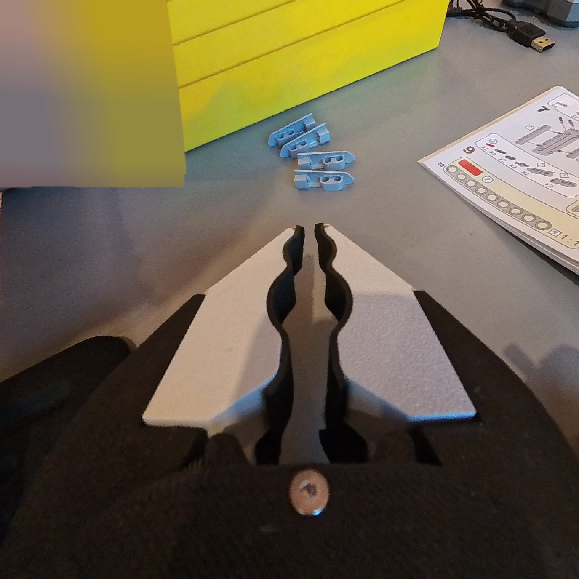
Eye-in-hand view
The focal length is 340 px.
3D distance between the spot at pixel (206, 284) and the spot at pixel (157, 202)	3.5 inches
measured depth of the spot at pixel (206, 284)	8.1 inches
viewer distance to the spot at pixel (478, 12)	10.8 inches
